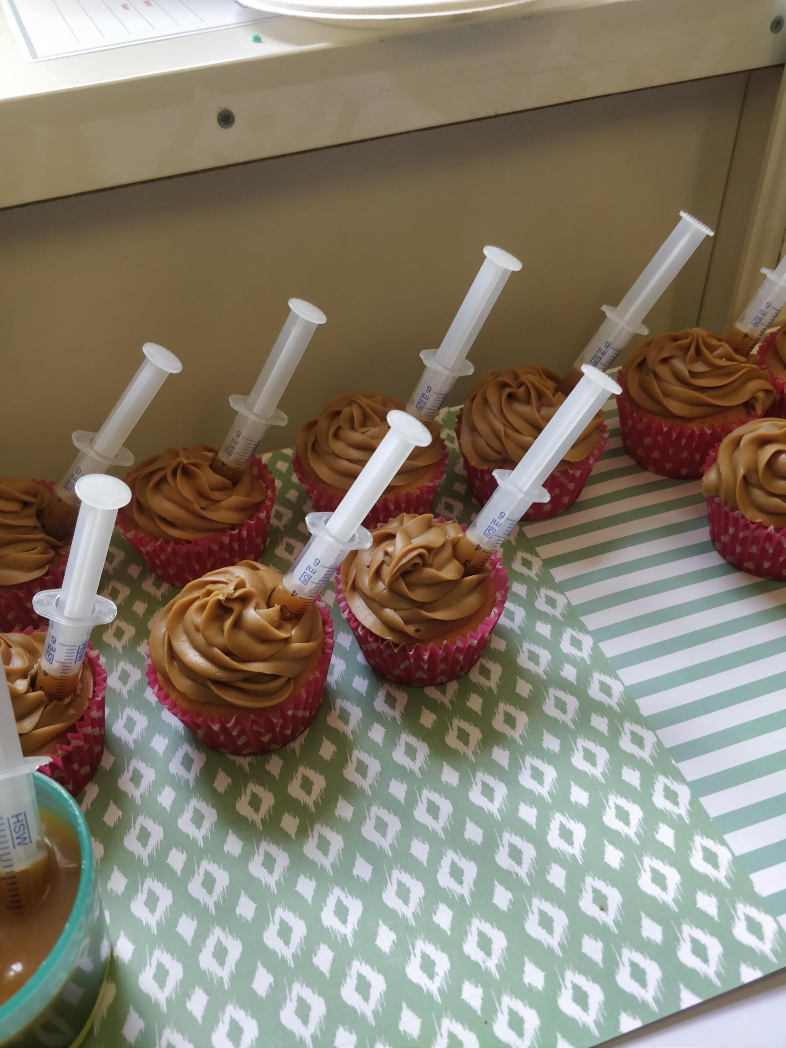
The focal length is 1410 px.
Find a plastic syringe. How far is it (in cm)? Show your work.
Location: (78, 587)
Edges: (52, 698), (106, 476)
Size in pixels = √((106 − 52)² + (698 − 476)²) = 228 px
Actual size ≈ 7.7 cm
Distance from the camera = focal length × actual size / size in pixels = 1410 × 7.7 / 228 = 47.6 cm
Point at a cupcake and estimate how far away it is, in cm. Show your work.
Location: (239, 661)
Edges: (187, 586), (295, 737)
Size in pixels = √((295 − 187)² + (737 − 586)²) = 186 px
Actual size ≈ 6.6 cm
Distance from the camera = focal length × actual size / size in pixels = 1410 × 6.6 / 186 = 50.0 cm
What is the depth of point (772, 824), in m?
0.49
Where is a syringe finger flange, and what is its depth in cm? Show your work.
Location: (56, 615)
Edges: (32, 604), (114, 616)
Size in pixels = √((114 − 32)² + (616 − 604)²) = 83 px
Actual size ≈ 2.8 cm
Distance from the camera = focal length × actual size / size in pixels = 1410 × 2.8 / 83 = 47.6 cm
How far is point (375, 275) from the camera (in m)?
0.61
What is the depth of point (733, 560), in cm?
58.5
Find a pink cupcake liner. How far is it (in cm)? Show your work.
Location: (258, 721)
Edges: (191, 732), (323, 690)
Size in pixels = √((323 − 191)² + (732 − 690)²) = 139 px
Actual size ≈ 5.0 cm
Distance from the camera = focal length × actual size / size in pixels = 1410 × 5.0 / 139 = 50.7 cm
